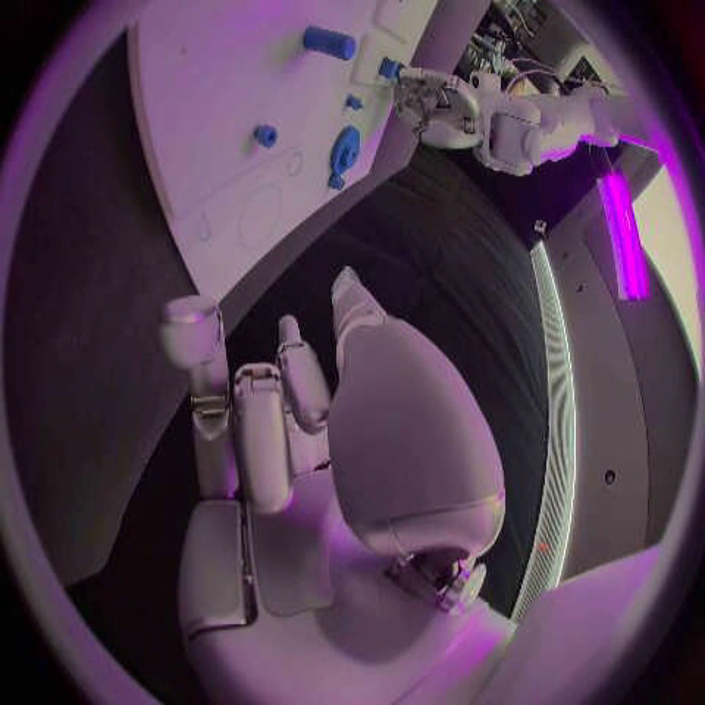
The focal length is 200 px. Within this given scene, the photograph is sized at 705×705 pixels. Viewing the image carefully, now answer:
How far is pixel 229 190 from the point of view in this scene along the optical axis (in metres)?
0.127

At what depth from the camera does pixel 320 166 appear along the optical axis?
218 mm

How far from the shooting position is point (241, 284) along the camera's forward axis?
0.768ft

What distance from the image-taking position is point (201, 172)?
0.307ft

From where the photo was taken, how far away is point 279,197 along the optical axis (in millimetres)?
193

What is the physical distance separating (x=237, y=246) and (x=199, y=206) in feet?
0.230

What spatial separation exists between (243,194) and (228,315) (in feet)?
0.459

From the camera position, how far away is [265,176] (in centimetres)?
15.3

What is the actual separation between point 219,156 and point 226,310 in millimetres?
166

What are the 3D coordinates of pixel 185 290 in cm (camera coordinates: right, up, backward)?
(-15.5, 4.7, -14.9)

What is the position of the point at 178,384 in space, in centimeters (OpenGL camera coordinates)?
(-21.4, -3.3, -19.5)

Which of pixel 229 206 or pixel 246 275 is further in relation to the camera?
pixel 246 275

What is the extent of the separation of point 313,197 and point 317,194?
0.037ft

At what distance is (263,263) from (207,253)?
0.367 ft

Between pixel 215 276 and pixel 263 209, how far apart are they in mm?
78

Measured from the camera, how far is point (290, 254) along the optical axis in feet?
1.018

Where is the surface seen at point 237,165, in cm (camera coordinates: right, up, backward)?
(-8.8, 12.0, -11.7)

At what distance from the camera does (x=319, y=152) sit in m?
0.195

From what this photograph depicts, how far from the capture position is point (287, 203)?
0.698ft
